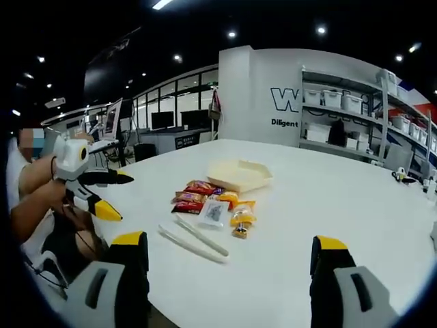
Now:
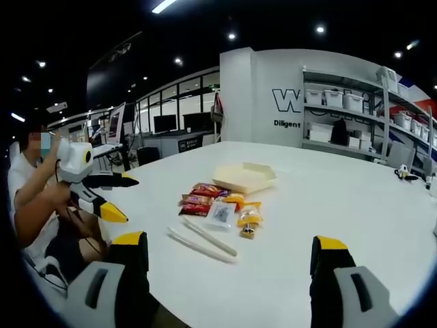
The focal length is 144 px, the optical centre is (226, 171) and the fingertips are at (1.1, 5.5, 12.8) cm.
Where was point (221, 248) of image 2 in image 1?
[213, 247]
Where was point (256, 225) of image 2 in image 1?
[249, 225]
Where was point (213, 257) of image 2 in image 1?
[204, 257]
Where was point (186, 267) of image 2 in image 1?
[177, 266]
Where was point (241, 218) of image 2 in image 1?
[234, 217]
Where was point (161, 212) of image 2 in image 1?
[154, 209]
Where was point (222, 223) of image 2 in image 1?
[214, 222]
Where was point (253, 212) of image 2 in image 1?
[246, 211]
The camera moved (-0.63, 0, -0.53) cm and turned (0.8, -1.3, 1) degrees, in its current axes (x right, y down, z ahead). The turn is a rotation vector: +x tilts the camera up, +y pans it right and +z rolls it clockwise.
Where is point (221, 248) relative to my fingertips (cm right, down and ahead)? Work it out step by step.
Match in image 1: (213, 247)
Lens distortion: small
Without the rotation = (213, 247) rotated by (-0.8, 1.3, -1) degrees = (218, 250)
Disparity in x = 218 - 221 = -3 px, too small to triangulate
Depth ≈ 22.3 cm
Right of the camera ≈ -0.9 cm
Down from the camera ≈ 13.1 cm
From the fingertips = (right, down, depth) - fingertips = (-0.9, 13.1, 22.3) - (1.1, 5.5, 12.8) = (-2.0, 7.6, 9.5) cm
Would closing now pinch that exact spot? no
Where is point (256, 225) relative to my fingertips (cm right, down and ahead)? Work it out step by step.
Match in image 1: (249, 225)
Lens distortion: small
Without the rotation = (249, 225) rotated by (-0.8, 1.3, -1) degrees = (253, 227)
Disparity in x = 253 - 256 = -3 px, too small to triangulate
Depth ≈ 26.8 cm
Right of the camera ≈ 5.9 cm
Down from the camera ≈ 10.8 cm
From the fingertips = (right, down, depth) - fingertips = (5.9, 10.8, 26.8) - (1.1, 5.5, 12.8) = (4.8, 5.3, 14.0) cm
Would closing now pinch that exact spot? no
